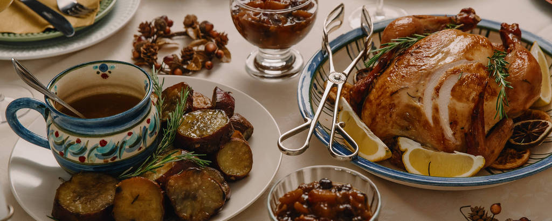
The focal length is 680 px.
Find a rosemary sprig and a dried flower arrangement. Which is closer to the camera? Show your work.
Rosemary sprig: pixel (166, 138), depth ≈ 64.5 cm
Dried flower arrangement: pixel (188, 54), depth ≈ 84.9 cm
Comparison: 64.5 < 84.9
Closer to the camera: rosemary sprig
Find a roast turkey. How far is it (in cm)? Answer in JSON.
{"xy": [447, 86], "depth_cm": 66.3}
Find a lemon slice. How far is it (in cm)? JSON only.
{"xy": [438, 160], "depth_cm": 64.6}
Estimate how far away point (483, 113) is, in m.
0.669
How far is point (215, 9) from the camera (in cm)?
98.4
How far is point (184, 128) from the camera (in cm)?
64.5
